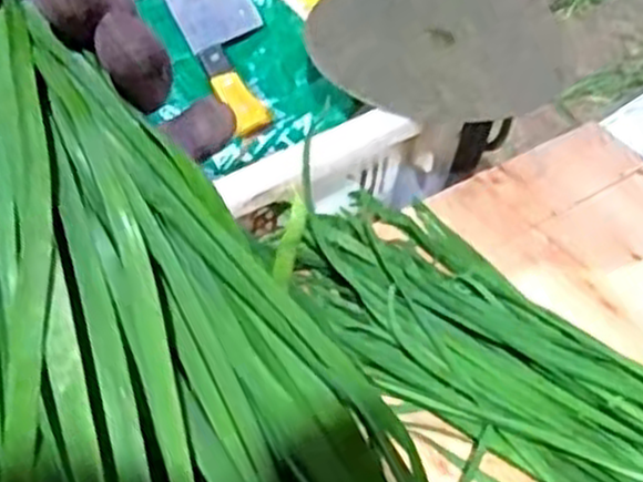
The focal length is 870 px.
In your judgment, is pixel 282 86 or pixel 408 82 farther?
pixel 282 86

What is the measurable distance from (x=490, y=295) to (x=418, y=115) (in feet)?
0.450

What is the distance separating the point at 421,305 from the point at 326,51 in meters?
0.211

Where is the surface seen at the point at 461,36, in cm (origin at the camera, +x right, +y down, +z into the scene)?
(11.0, -16.0, 68.7)

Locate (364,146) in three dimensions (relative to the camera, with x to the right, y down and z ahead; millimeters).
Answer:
(30, -66, 614)

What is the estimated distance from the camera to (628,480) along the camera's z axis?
0.497 m

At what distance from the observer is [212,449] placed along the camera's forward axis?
0.897ft

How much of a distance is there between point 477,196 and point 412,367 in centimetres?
18.9

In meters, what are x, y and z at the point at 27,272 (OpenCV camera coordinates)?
(-0.081, 0.009, 0.239)

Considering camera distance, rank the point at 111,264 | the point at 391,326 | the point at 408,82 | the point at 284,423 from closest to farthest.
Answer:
the point at 111,264
the point at 284,423
the point at 391,326
the point at 408,82

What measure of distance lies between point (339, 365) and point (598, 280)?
0.393 m

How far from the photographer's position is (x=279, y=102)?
29.24 inches

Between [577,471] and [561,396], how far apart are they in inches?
1.97

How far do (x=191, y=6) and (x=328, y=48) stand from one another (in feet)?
0.540

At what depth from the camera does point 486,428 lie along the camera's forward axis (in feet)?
1.717

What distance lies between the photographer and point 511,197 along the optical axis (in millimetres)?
705

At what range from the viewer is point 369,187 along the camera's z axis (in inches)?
26.64

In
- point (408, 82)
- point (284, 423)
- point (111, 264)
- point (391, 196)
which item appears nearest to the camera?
point (111, 264)

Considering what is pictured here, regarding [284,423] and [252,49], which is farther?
[252,49]

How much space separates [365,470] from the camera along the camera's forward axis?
30.7cm

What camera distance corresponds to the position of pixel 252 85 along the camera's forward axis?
0.739 meters

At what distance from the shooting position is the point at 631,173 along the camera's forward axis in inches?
28.86

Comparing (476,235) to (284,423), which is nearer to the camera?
(284,423)
